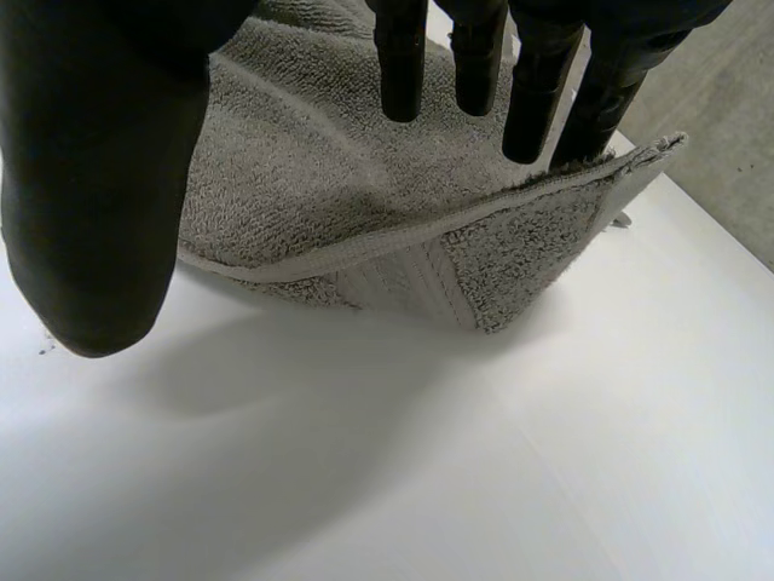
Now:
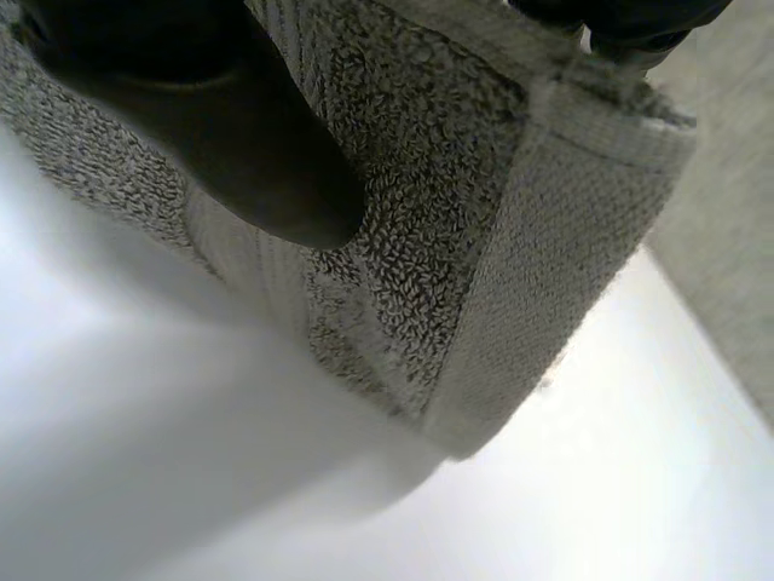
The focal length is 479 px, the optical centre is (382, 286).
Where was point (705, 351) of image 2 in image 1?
out of view
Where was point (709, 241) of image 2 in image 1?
out of view
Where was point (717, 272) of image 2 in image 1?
out of view
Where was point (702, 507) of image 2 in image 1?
out of view
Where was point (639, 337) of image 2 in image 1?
out of view
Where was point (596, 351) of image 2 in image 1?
out of view
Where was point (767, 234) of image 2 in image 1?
out of view
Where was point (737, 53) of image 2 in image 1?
out of view
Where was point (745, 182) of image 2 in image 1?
out of view
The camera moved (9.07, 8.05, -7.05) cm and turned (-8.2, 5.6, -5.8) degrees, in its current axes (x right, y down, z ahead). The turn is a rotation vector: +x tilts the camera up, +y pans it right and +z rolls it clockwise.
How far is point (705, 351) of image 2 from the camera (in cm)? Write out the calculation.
In image 1: out of view, so can't triangulate
Depth by eye ≈ 57.6 cm
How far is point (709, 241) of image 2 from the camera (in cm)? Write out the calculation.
In image 1: out of view, so can't triangulate
Depth by eye ≈ 58.3 cm
